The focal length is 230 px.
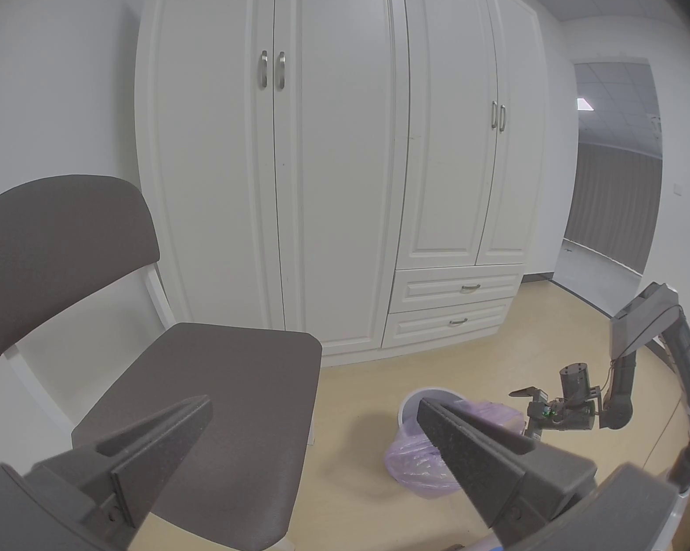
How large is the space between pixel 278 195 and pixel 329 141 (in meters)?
0.21

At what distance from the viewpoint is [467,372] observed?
3.096 feet

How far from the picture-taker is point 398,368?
0.96 meters

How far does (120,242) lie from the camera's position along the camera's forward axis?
0.975ft

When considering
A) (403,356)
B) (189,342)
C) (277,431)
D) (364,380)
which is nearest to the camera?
(277,431)

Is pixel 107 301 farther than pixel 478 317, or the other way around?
pixel 478 317

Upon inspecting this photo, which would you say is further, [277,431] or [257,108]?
[257,108]

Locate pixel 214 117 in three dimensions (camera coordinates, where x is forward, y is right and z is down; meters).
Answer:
(0.471, -0.328, -0.427)

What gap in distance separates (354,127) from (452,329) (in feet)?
3.15

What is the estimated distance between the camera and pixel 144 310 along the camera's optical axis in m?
0.71

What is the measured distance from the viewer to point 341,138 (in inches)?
23.42

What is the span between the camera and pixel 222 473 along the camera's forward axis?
18.3cm

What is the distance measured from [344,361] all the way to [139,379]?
2.605 ft

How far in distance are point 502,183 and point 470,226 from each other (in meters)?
0.24

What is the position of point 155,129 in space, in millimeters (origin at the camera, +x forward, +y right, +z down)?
(426, -494, -412)

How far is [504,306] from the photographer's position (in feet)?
3.68

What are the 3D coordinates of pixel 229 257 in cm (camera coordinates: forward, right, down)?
(63.4, -34.8, -5.8)

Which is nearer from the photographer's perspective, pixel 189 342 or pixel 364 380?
pixel 189 342

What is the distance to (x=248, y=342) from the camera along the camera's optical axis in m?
0.42

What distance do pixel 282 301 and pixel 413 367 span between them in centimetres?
66.0

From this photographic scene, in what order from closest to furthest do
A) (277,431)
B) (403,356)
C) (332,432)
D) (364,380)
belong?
(277,431) < (332,432) < (364,380) < (403,356)

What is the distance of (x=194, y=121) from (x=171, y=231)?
32.2cm

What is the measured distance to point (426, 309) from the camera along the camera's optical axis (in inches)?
37.15
